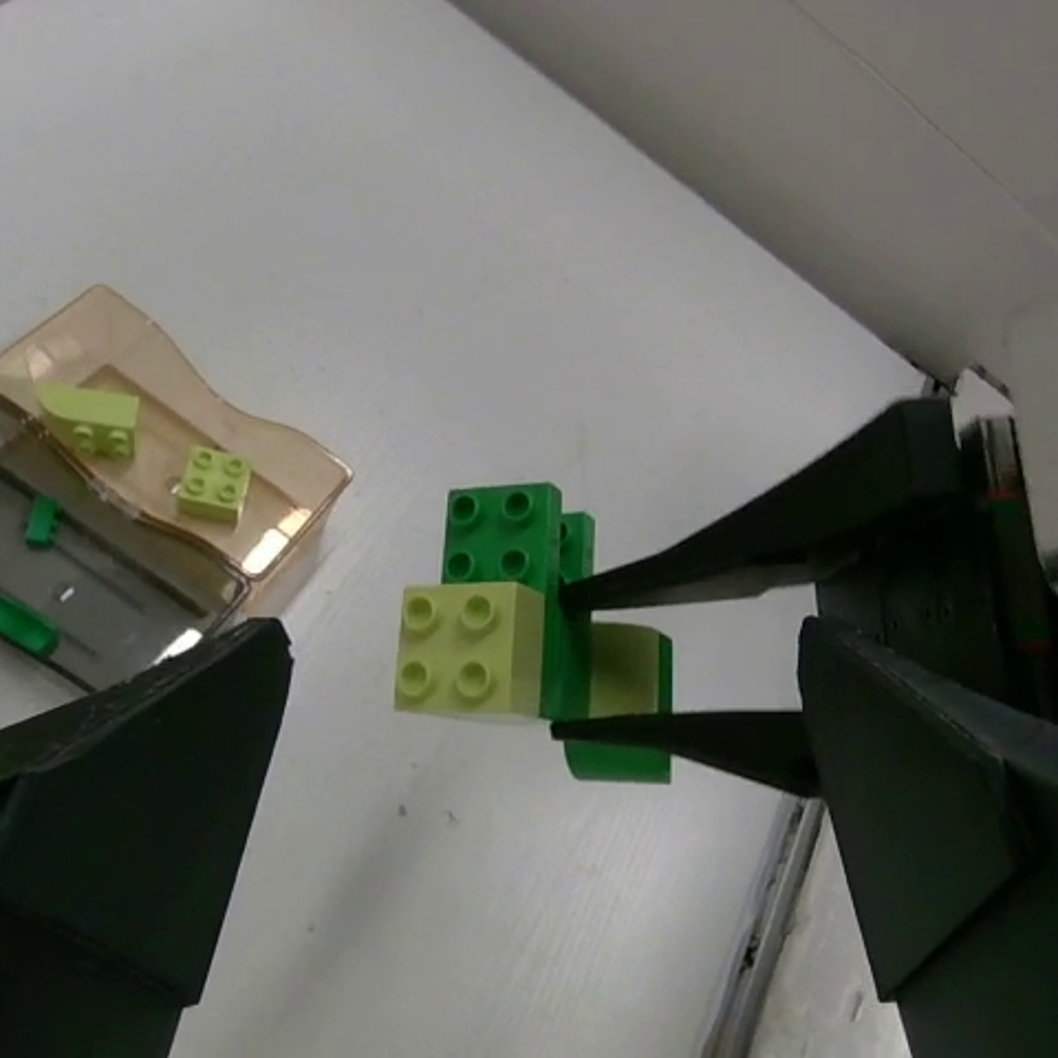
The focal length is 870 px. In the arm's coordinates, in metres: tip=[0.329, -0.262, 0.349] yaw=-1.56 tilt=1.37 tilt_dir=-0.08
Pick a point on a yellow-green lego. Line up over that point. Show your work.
Yellow-green lego: at (468, 638)
Going straight down, the gripper lands at: (436, 725)
Gap right in the picture ~ 0.005 m
Gap up in the picture ~ 0.020 m
Picture right, in the arm's axes = (cos(yaw), sin(yaw)) = (cos(-1.56), sin(-1.56)) = (0.011, -1.000)
Picture up, in the arm's axes = (-sin(yaw), cos(yaw)) = (1.000, 0.011)
Move = gap right * picture right + gap up * picture up = 0.005 * (0.011, -1.000) + 0.020 * (1.000, 0.011) = (0.020, -0.005) m
Target = tip + move = (0.329, -0.262) + (0.020, -0.005) = (0.349, -0.267) m
Length of the move = sqrt(0.020**2 + (-0.005)**2) = 0.021 m
Lined up before the move (within 0.02 m)? 0.021 >= 0.02, so no
